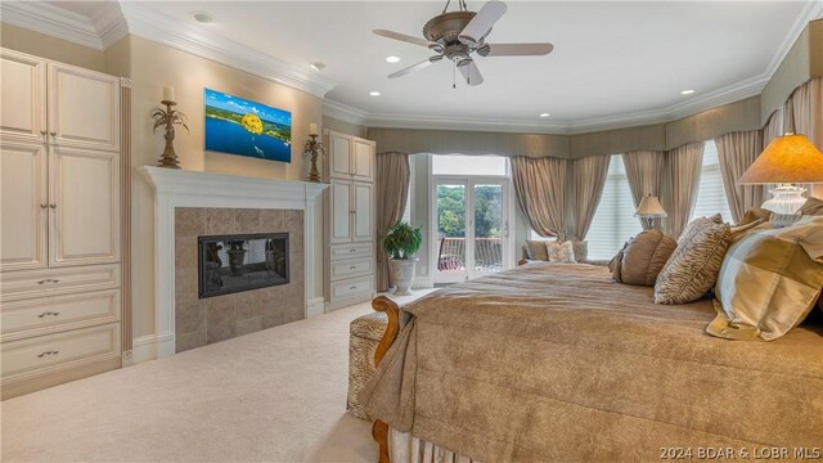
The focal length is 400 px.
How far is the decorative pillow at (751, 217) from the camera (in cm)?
221.5
